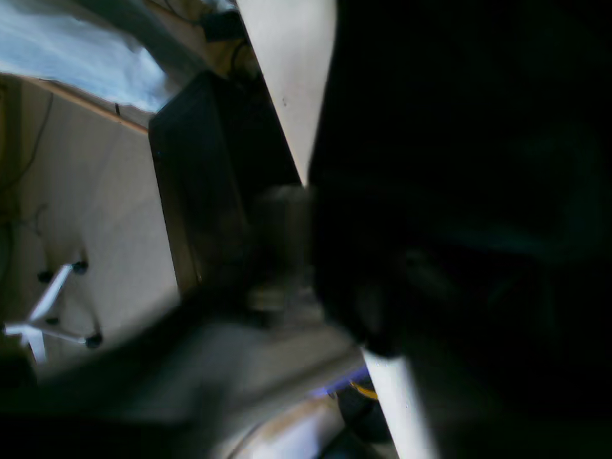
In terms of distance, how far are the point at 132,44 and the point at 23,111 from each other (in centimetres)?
186.0

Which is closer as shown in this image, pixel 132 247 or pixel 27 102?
pixel 132 247

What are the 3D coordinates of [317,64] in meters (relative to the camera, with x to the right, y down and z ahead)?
(0.008, -0.119, 0.253)

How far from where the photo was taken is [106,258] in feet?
5.27

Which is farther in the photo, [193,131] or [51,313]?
[51,313]

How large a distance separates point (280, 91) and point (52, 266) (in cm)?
206.3

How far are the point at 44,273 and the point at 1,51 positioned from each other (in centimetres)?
148.1

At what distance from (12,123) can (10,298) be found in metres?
1.09

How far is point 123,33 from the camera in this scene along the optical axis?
88.1cm

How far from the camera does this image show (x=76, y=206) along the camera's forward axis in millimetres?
1773

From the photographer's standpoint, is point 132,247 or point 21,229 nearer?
point 132,247

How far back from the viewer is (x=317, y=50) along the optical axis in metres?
0.25

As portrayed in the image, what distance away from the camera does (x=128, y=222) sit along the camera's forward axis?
5.034 ft

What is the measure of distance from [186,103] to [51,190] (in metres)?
1.55

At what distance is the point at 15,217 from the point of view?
2.15 metres

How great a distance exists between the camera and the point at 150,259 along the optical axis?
4.722 ft

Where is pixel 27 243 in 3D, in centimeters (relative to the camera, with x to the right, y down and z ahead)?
(-156.4, 8.1, 203.9)

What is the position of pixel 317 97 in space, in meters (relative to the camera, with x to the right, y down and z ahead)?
(0.009, -0.094, 0.250)

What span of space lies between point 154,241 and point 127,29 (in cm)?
78.9

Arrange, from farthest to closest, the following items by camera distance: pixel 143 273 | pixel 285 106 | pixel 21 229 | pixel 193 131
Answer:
pixel 21 229 → pixel 143 273 → pixel 193 131 → pixel 285 106

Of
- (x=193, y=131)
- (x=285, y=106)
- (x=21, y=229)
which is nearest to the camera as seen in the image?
(x=285, y=106)

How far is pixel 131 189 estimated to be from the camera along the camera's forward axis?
1.54 m

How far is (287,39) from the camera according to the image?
271 mm
